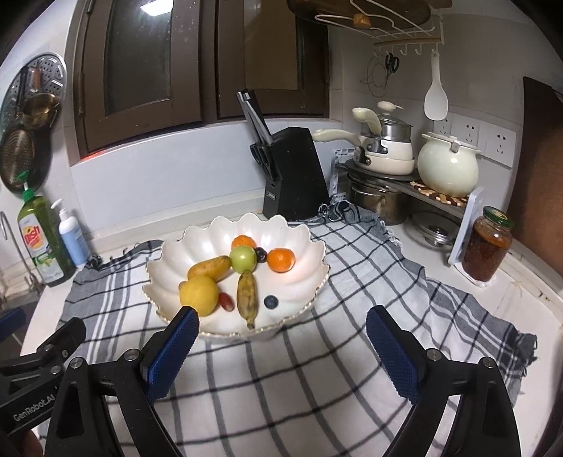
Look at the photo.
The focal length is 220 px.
Length of the straight line joining the surface at x=230, y=127 and the surface at x=360, y=310 in inches? Answer in JSON. -> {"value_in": 19.3}
how far away is the surface at x=369, y=287 from the camera in this shot
I need it in inches. Answer in JSON. -> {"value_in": 13.9}
Tell me the distance from the viewpoint to the surface at x=148, y=237. I need it in inches. Answer in JSON. -> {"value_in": 20.3}
